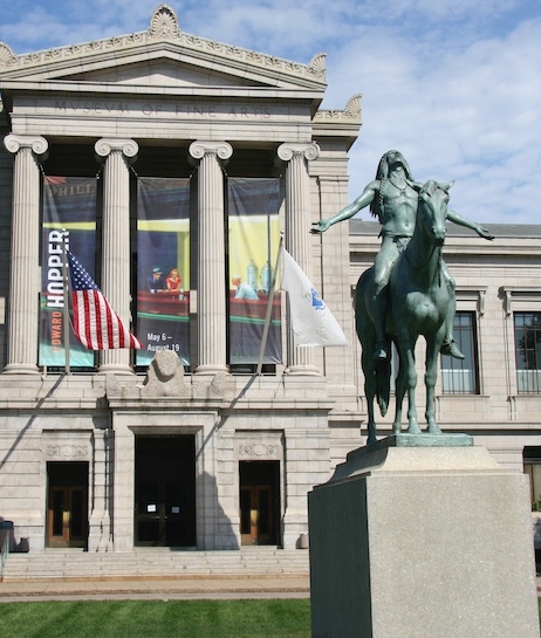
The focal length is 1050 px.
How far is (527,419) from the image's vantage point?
52.6m

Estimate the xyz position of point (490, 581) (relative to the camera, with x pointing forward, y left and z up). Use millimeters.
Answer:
(9977, -2095, -2503)

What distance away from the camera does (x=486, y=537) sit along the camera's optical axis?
397 inches

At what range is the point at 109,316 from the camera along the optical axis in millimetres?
38739

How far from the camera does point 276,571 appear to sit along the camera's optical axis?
35.2m

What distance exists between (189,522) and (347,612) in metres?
34.9

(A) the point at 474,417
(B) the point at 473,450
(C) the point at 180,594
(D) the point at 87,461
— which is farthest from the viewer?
(A) the point at 474,417

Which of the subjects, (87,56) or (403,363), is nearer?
(403,363)

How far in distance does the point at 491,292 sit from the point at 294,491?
17.4 meters

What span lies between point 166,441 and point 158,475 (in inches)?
77.1

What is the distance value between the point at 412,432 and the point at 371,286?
225cm

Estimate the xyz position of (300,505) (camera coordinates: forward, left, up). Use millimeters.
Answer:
(42261, -1210, -7538)

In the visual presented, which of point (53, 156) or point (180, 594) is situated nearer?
point (180, 594)

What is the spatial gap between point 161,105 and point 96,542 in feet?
62.0

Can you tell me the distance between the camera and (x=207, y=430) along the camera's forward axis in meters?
41.5

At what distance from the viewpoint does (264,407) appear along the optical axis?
4272 cm

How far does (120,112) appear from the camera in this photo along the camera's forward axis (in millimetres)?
45476

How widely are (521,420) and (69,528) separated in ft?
76.0

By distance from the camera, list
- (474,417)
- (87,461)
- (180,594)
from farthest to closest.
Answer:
(474,417) → (87,461) → (180,594)

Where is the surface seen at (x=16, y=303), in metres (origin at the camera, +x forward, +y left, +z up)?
(43.03, 10.45, 0.63)

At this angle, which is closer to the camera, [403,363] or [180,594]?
[403,363]

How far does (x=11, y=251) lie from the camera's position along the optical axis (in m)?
44.9

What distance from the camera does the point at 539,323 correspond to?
54.3 meters
